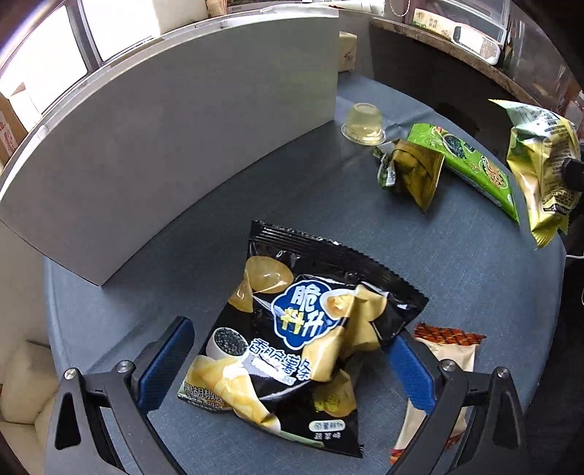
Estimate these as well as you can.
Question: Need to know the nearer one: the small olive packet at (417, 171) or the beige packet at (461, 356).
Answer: beige packet

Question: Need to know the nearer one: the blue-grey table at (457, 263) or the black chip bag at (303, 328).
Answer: black chip bag

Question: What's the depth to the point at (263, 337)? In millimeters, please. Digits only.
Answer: 100

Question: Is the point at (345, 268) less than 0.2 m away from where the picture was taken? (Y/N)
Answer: Y

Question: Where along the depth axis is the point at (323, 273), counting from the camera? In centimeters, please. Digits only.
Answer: 11.3

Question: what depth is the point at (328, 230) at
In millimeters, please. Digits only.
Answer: 151

